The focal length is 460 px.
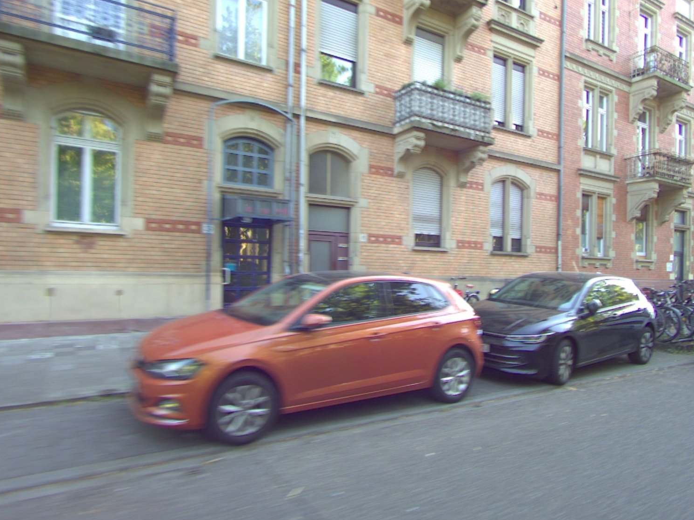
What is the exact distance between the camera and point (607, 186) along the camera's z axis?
16.9 meters

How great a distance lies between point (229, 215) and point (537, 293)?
603 cm

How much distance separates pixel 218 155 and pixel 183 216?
1.48 metres

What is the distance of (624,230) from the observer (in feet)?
57.6

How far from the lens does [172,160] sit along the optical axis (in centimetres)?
896

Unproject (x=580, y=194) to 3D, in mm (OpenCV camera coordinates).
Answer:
(8302, -2221, 16402)

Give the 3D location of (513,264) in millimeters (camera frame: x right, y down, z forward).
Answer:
(5160, 124, 14246)

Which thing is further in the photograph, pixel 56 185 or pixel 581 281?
pixel 56 185

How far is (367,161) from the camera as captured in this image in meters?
11.4

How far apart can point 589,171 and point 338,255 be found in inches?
406

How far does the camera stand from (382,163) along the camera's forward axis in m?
11.6

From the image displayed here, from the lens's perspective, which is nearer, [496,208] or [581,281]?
[581,281]

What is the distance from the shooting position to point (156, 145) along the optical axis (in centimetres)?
883

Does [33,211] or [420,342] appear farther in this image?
[33,211]

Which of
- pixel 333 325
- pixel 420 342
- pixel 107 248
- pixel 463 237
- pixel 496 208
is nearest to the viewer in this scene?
pixel 333 325

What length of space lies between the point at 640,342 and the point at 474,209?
20.2 feet

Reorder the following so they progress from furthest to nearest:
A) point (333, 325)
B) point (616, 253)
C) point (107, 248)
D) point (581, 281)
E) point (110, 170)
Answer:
1. point (616, 253)
2. point (110, 170)
3. point (107, 248)
4. point (581, 281)
5. point (333, 325)

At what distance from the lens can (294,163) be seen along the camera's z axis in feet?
34.0

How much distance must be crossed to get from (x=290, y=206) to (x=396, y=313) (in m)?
5.62

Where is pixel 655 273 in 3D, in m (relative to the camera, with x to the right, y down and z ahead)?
(12.52, 0.52, 18.72)

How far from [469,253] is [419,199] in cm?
221

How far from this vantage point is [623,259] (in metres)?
17.5

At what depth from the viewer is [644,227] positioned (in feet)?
60.6
